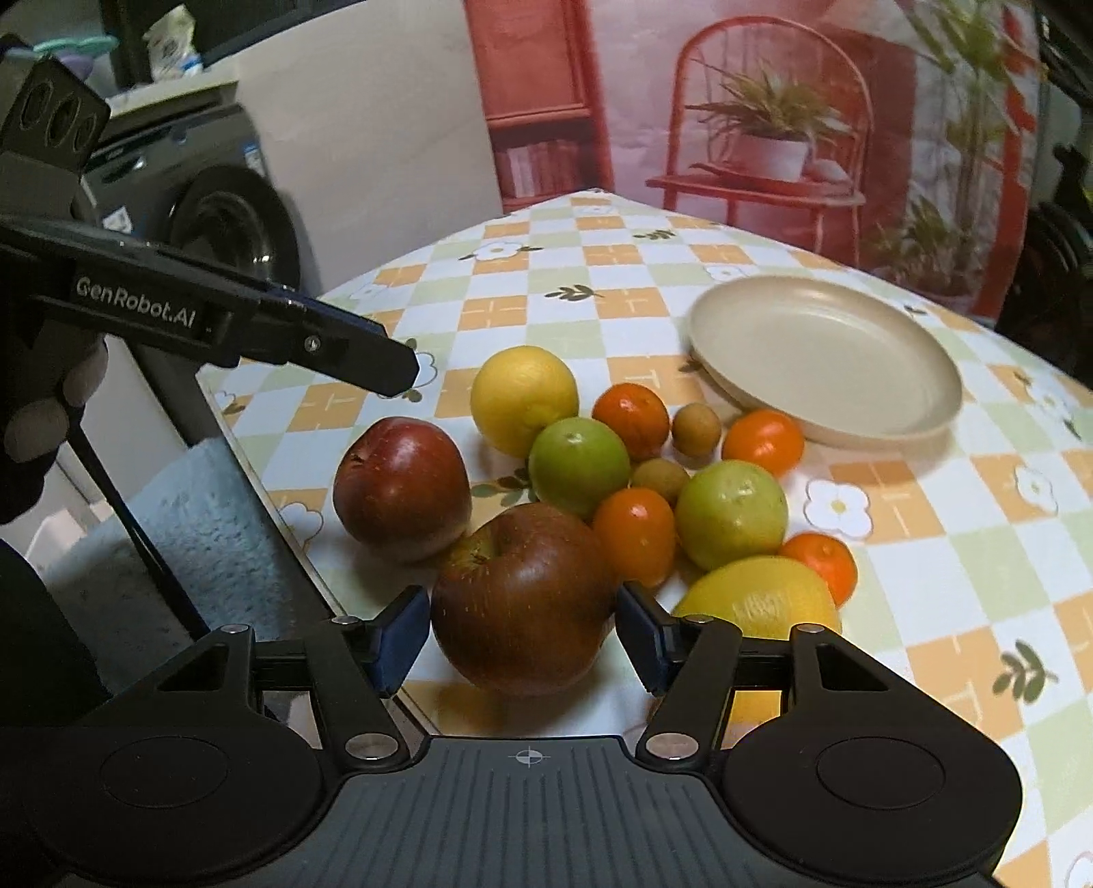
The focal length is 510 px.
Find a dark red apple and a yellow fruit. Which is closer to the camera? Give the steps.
Dark red apple: pixel (400, 482), depth ≈ 19.7 cm
Yellow fruit: pixel (521, 390), depth ≈ 23.8 cm
Comparison: 19.7 < 23.8
Answer: dark red apple
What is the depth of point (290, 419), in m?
0.34
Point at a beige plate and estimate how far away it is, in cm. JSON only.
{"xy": [821, 352], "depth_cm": 30.1}
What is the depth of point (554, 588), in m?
0.13
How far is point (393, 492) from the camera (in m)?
0.20
